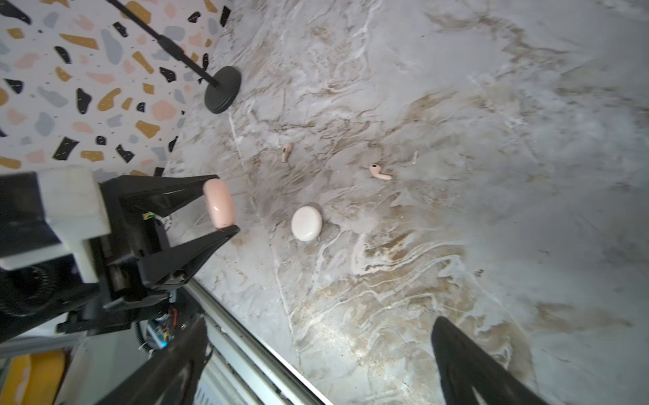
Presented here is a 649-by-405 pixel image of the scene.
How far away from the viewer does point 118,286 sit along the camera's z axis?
0.575 feet

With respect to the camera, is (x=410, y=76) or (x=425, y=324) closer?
(x=425, y=324)

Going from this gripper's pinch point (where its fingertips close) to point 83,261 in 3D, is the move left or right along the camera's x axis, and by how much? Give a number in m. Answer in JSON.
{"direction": "left", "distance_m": 0.160}

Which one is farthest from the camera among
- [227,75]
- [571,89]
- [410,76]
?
[227,75]

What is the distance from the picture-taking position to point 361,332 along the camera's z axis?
28.1 cm

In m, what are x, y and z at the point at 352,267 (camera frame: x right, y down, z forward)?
(0.044, 0.086, 0.307)

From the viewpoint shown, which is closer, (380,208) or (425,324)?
(425,324)

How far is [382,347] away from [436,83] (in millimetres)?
327

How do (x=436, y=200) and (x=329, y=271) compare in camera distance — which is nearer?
(x=436, y=200)

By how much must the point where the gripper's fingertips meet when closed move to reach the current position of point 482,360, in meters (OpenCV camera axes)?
(0.050, -0.005, -0.026)

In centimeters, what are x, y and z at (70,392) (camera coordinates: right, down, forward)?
(-62.3, 45.2, 56.9)

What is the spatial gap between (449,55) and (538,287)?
28.3cm

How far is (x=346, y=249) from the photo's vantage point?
0.316 meters

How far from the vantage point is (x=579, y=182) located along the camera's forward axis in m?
0.221

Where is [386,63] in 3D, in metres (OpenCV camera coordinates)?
(0.105, -0.203, 0.360)

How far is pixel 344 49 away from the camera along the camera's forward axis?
1.340 feet

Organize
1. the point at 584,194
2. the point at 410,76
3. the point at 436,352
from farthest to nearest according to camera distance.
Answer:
the point at 410,76, the point at 584,194, the point at 436,352

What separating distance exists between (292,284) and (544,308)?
0.933 feet

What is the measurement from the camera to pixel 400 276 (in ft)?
0.905

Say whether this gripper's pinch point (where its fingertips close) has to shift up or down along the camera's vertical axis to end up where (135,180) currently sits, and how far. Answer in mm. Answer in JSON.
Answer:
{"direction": "up", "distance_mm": 67}

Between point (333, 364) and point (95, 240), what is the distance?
0.277 m

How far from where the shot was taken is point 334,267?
0.318m

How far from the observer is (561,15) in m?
0.262

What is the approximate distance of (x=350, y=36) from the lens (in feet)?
1.345

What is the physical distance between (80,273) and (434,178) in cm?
35.9

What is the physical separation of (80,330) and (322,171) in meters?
0.420

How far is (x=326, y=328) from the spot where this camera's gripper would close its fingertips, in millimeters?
236
